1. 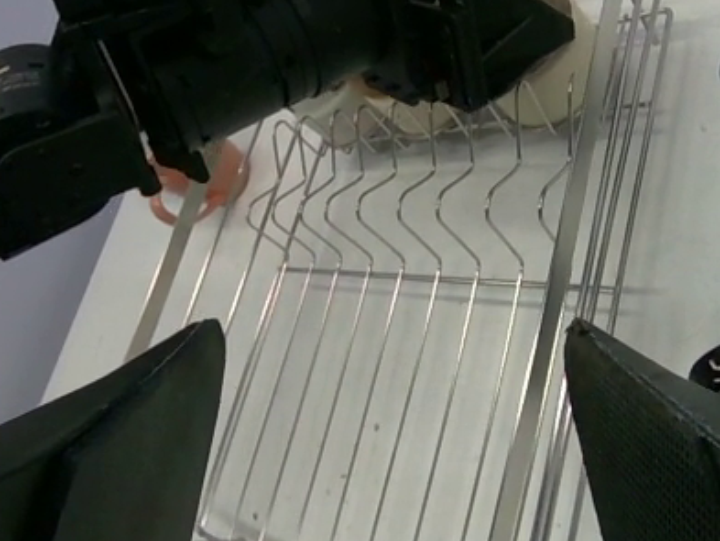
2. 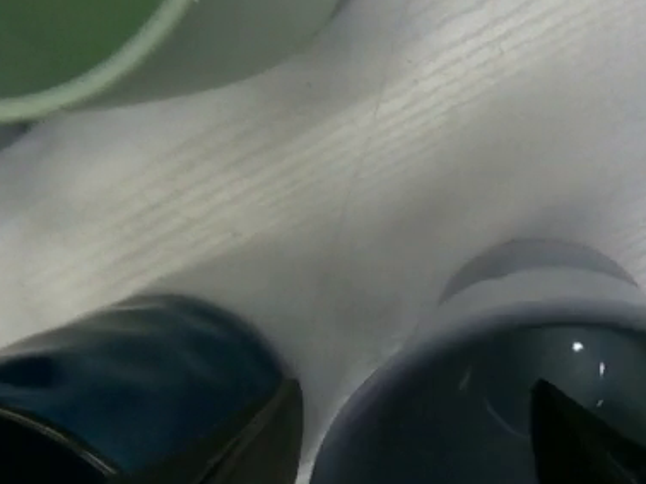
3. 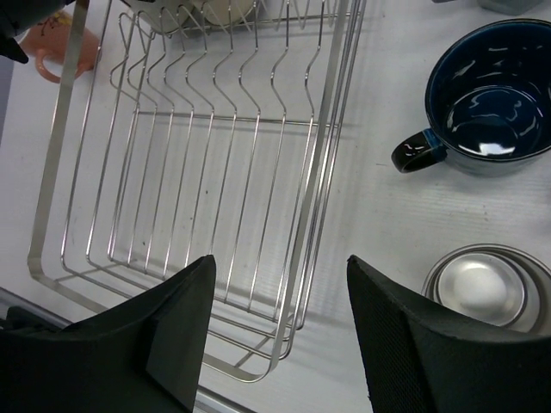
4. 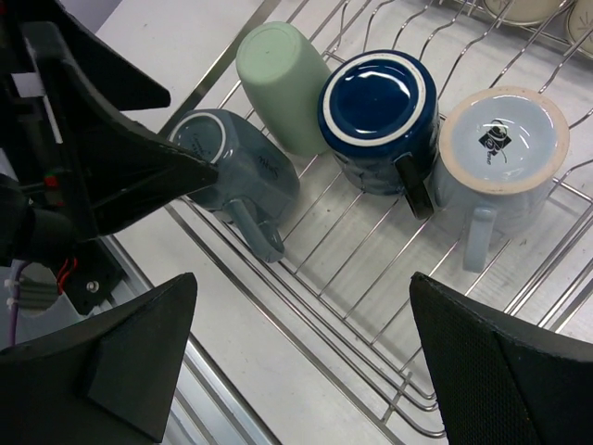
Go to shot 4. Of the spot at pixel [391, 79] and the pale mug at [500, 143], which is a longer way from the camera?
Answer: Looks like the spot at pixel [391, 79].
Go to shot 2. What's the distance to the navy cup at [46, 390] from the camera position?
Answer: 14.4 cm.
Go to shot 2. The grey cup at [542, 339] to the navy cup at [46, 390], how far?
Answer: I'd say 12.6 cm.
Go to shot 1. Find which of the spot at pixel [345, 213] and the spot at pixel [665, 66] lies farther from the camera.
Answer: The more distant is the spot at pixel [345, 213].
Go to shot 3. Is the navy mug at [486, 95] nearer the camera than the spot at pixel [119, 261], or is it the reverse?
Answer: the navy mug at [486, 95]
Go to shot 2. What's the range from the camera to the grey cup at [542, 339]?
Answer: Roughly 18.5 cm from the viewpoint.
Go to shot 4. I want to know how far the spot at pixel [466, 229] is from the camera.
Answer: The camera is 25.5 cm from the spot at pixel [466, 229].
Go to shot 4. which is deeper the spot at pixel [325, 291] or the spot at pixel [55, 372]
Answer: The spot at pixel [325, 291] is the more distant one.
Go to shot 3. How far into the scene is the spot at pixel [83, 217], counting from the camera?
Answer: It's roughly 50.6 cm from the lens.
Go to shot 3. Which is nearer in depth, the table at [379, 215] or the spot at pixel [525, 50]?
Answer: That's the spot at pixel [525, 50].
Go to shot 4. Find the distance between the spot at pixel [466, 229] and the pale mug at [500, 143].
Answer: I get 6.8 cm.
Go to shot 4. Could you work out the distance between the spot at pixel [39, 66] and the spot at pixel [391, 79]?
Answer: About 19.8 cm.
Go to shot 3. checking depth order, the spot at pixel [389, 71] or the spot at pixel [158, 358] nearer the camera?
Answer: I'd say the spot at pixel [158, 358].
